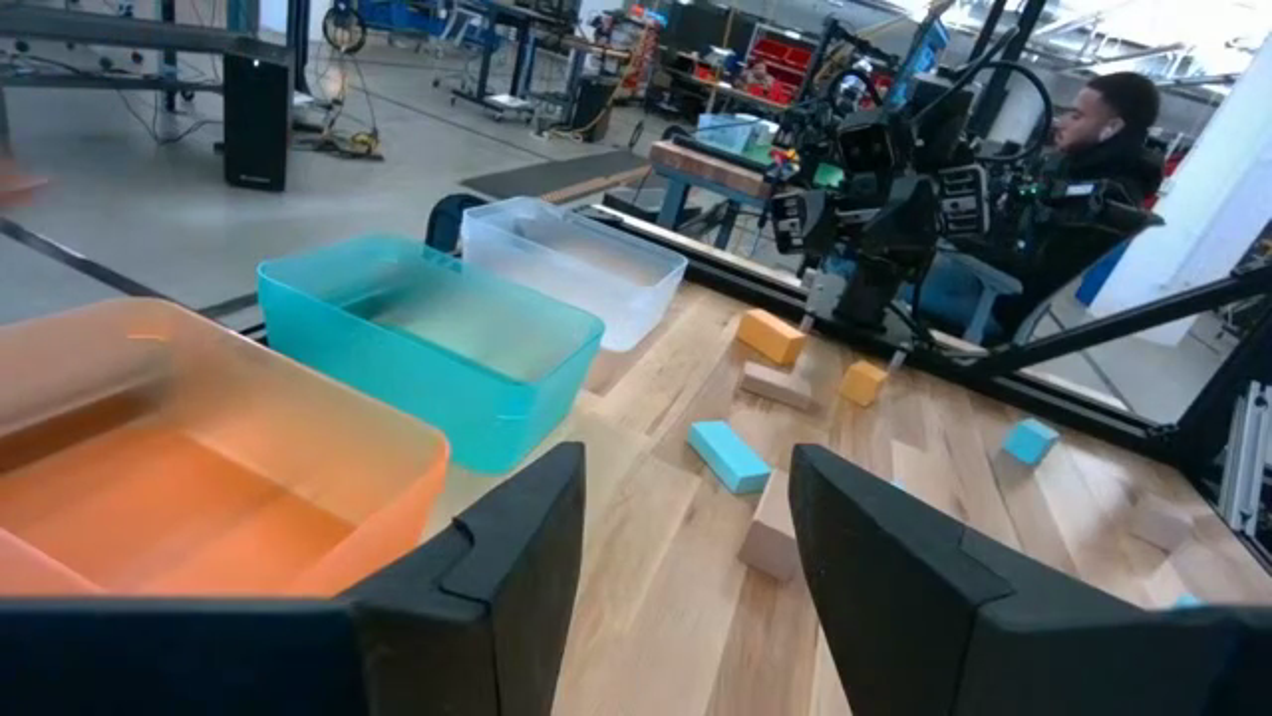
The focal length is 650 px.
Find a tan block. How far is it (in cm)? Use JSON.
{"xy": [766, 380], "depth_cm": 55.9}
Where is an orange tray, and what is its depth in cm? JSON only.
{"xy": [209, 476], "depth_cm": 30.8}
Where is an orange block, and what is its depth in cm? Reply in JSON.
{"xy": [766, 331], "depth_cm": 63.3}
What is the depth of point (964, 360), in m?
0.719
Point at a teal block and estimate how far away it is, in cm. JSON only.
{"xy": [730, 458], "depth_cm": 42.8}
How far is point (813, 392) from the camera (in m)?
0.589
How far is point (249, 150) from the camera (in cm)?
311.0
